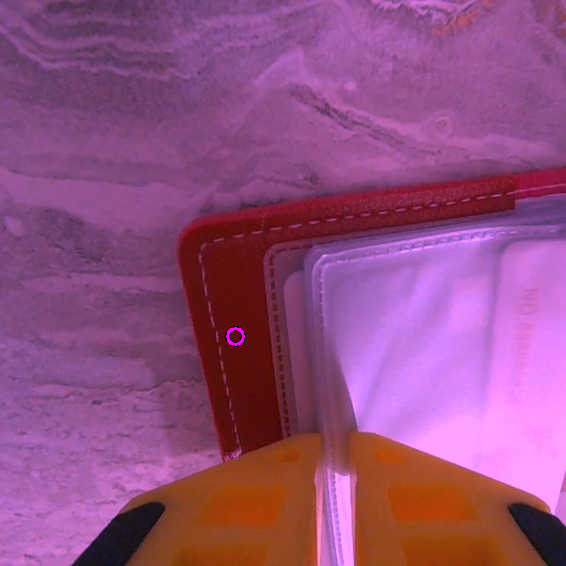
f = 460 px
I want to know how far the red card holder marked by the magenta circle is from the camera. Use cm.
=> 7.9
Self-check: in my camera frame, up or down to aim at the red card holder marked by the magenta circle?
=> up
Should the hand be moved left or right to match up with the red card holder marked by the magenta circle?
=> left
